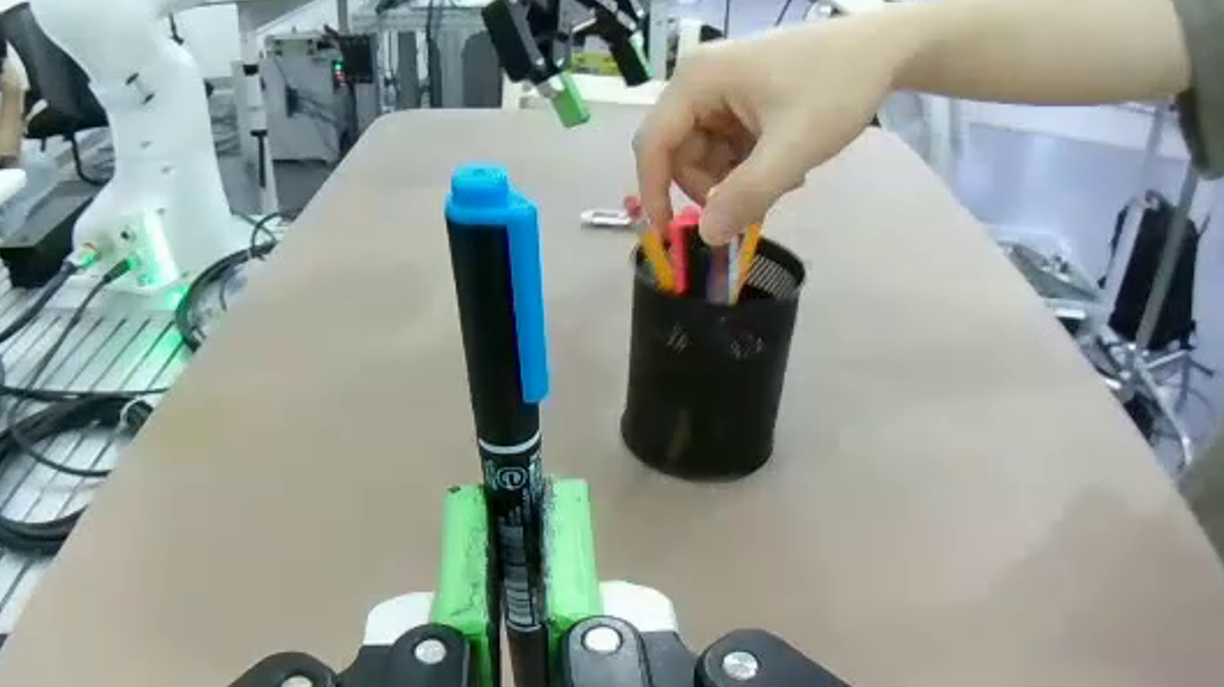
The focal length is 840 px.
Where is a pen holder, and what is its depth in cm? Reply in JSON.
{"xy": [709, 359], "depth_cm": 36.7}
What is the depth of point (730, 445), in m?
0.392
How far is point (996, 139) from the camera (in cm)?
369.0
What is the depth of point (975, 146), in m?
3.579
